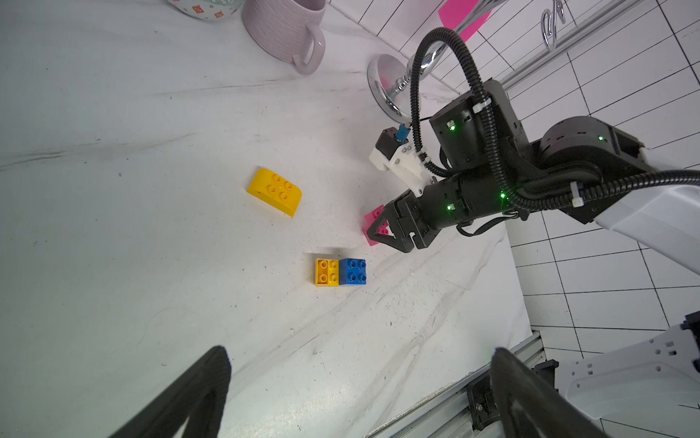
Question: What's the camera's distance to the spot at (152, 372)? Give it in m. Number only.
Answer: 0.213

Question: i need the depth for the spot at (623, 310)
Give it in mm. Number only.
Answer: 579

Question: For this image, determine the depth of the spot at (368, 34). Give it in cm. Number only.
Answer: 55.3

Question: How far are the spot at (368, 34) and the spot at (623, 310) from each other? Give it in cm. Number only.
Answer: 84.7

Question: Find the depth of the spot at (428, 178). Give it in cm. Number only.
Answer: 32.0

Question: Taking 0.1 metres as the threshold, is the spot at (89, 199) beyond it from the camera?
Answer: yep

